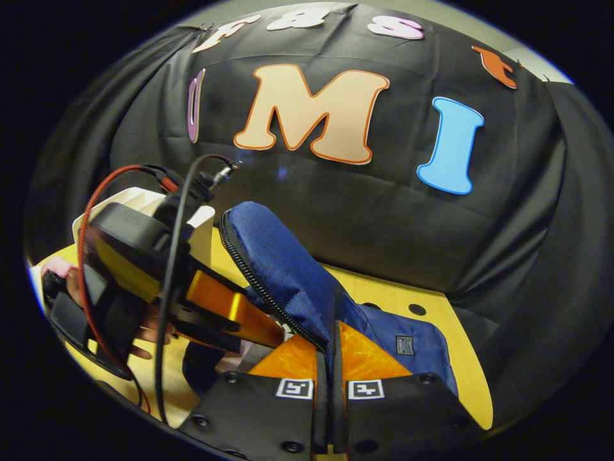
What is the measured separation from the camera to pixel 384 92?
14.48 inches

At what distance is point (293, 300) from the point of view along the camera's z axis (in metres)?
0.11

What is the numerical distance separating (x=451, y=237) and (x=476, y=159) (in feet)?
0.83

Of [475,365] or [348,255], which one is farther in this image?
[348,255]

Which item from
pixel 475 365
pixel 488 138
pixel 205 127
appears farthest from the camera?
pixel 205 127

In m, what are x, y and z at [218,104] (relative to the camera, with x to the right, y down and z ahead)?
(-0.290, -0.436, 0.476)

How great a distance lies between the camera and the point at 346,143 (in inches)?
17.43

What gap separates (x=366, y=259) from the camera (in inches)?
21.41

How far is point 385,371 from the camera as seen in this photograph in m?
0.07

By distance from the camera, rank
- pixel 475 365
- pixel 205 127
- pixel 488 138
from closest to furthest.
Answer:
pixel 475 365
pixel 488 138
pixel 205 127

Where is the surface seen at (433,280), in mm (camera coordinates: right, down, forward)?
(368, 168, 505)

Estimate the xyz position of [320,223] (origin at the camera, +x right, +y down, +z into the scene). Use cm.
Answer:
(3.6, -2.0, 54.2)

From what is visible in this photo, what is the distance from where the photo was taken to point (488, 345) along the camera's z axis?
0.45 meters

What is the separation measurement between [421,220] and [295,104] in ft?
1.53

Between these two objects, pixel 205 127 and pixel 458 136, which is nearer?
pixel 458 136

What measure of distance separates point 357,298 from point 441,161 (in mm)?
439

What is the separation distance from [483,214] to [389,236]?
0.937 ft

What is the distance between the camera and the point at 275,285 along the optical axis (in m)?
0.11

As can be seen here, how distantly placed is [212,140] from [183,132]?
135 millimetres

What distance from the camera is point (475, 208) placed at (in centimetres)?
40.2

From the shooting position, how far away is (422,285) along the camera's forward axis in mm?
522

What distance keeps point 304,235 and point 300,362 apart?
0.49m
